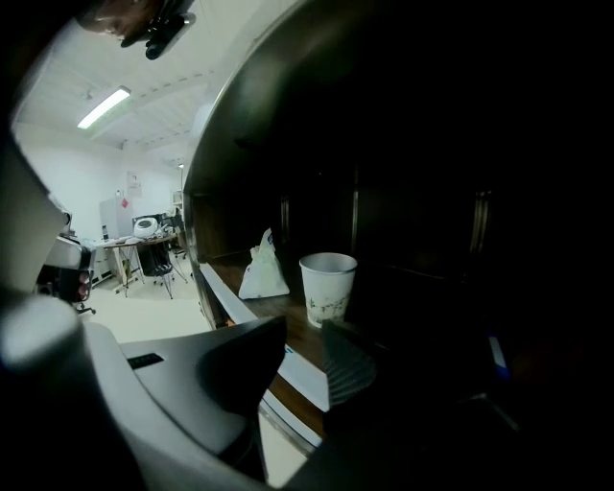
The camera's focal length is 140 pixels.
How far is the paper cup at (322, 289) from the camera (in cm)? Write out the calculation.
Actual size ≈ 5.5 cm
Edge pixels: (304, 292), (352, 285)
Size in pixels = √((352 − 304)² + (292 − 285)²) = 49 px
Distance from the camera = focal length × actual size ÷ size in pixels = 140 × 5.5 ÷ 49 = 15.7 cm
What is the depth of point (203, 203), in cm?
41.8
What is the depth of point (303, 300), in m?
0.229
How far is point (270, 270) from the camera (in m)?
0.241
